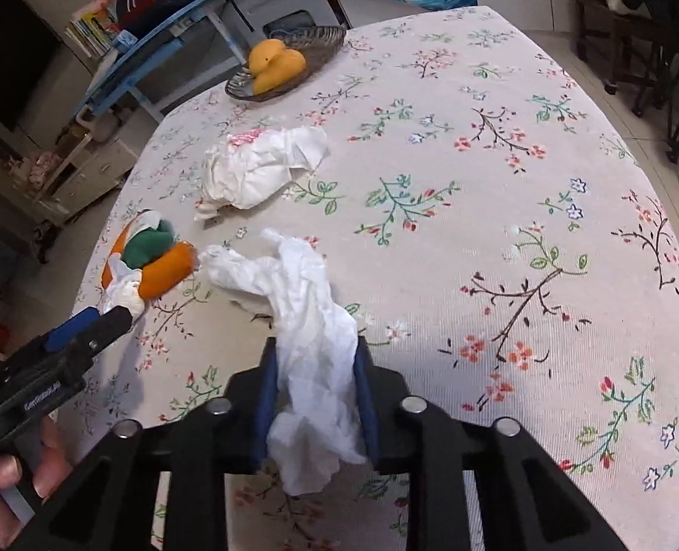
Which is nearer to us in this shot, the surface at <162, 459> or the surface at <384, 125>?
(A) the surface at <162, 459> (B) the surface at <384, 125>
A
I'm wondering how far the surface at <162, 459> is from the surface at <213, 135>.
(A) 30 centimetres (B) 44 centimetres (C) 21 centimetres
A
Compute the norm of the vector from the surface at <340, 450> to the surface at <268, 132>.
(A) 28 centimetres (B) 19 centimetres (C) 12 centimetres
B
